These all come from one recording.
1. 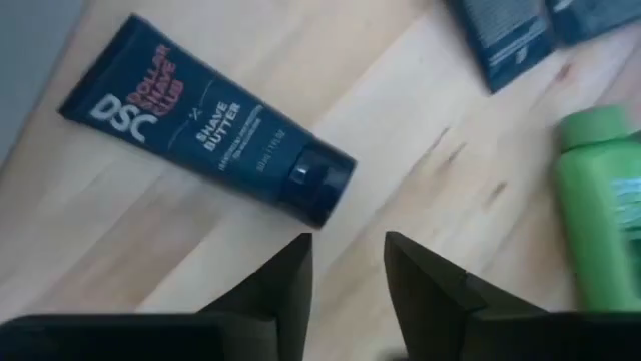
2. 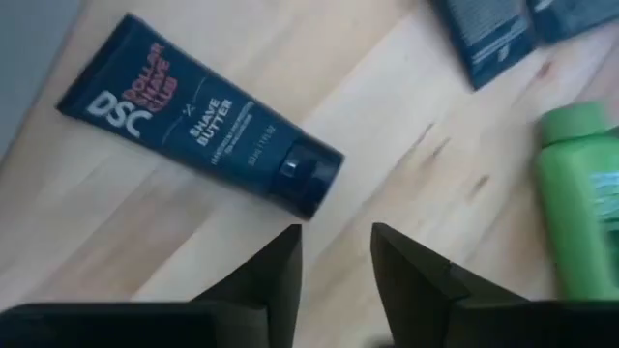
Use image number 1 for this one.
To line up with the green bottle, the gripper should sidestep right.
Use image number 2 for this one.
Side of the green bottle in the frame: right.
